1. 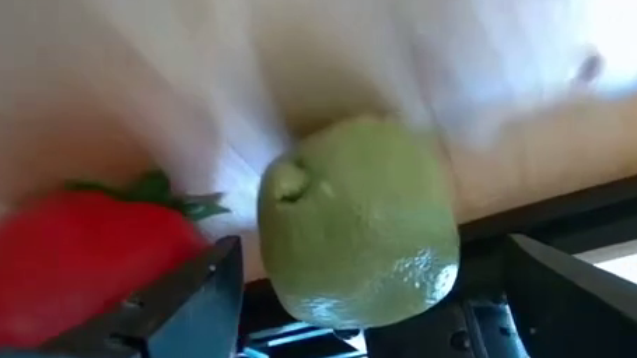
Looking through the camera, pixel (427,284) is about 98 millimetres away.
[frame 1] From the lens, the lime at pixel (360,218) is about 89 millimetres away.
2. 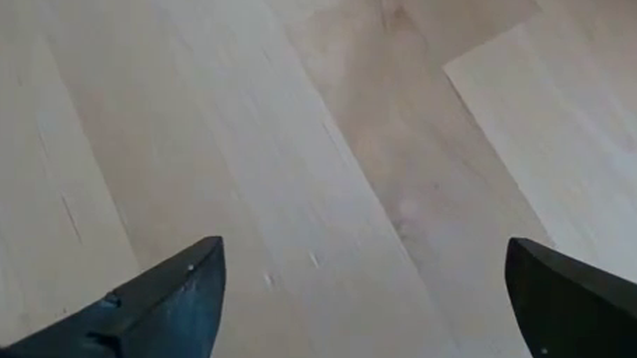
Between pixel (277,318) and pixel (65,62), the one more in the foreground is pixel (277,318).
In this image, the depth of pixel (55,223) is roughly 181 millimetres.
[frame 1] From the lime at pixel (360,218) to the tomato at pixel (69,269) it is 62 millimetres.
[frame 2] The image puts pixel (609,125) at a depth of 163 millimetres.
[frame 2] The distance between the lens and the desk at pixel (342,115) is 177 millimetres.
